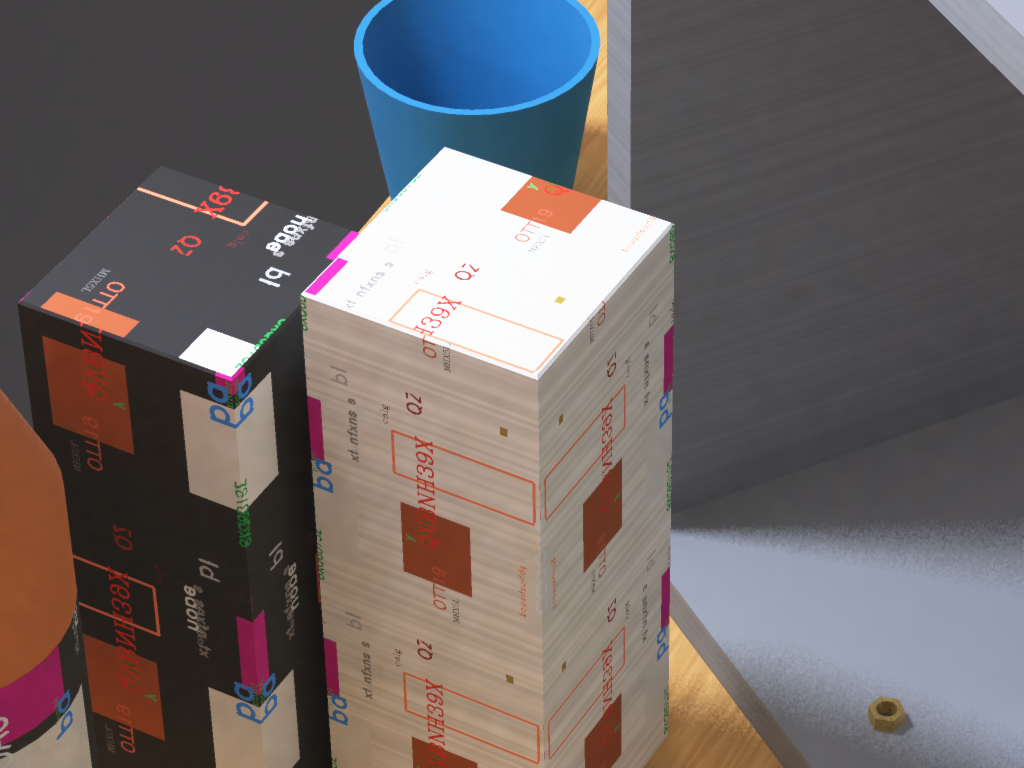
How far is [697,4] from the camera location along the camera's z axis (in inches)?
43.05

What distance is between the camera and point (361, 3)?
2947mm

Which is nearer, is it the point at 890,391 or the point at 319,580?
the point at 319,580

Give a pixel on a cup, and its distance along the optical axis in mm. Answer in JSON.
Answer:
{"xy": [478, 75], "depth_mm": 1355}

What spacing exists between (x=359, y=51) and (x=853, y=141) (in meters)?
0.218

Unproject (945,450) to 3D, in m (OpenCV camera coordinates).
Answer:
(0.140, 0.022, 1.238)

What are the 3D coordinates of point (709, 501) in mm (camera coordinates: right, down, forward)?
(63, 38, 1221)

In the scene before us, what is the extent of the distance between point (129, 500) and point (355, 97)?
5.912 ft

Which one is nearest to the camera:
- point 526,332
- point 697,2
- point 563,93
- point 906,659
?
point 526,332

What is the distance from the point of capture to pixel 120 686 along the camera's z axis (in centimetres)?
112.2

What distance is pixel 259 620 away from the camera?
1075 millimetres

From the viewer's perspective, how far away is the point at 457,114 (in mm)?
1274

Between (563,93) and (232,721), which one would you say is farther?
(563,93)

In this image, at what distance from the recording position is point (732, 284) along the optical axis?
1.167 m

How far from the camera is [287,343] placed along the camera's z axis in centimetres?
103.7

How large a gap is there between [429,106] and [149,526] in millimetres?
257

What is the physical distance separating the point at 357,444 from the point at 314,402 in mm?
16

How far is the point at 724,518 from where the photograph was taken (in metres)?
1.215
